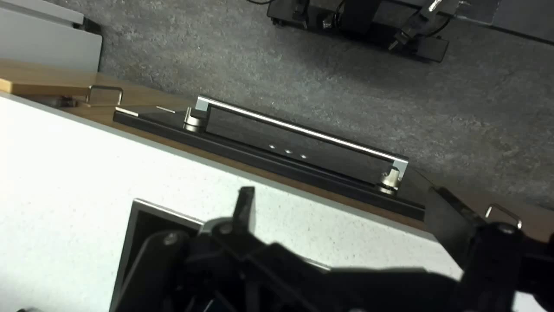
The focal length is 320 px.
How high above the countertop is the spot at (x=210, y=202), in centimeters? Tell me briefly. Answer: It's 0.0 cm up.
